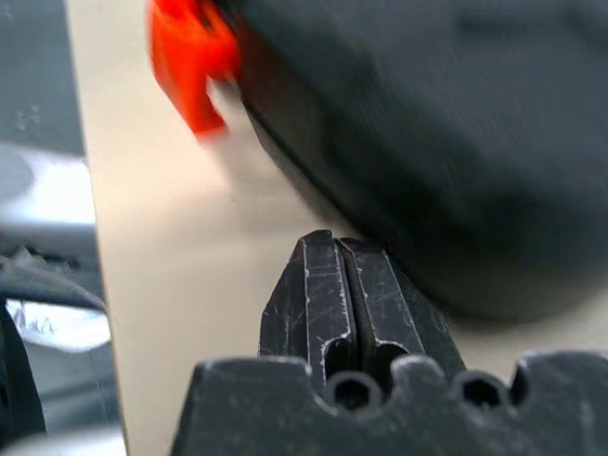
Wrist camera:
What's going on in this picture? A scuffed black gripper is held over a pale tabletop, close to a big, blurry dark object with an orange-red piece beside it.
Can you tell how far point column 519, row 263 is from the camera? A rough figure will do. Its depth is about 9 cm.
Please report how much more distance separates the camera from point column 70, row 179 than from point column 535, row 290. A rough figure will do. 26 cm more distance.
Distance of the spot @ column 185, row 49 from the lens? A rough figure will do. 11 cm or so.
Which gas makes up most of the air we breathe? Nitrogen
Give me the range from the camera to point column 375, row 25. A rough figure will do. About 10 cm from the camera.
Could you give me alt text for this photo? A worn black gripper points toward a large dark object and a bright orange-red piece on a pale surface.
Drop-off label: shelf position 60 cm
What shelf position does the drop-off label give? 60 cm
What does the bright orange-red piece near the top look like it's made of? Probably plastic
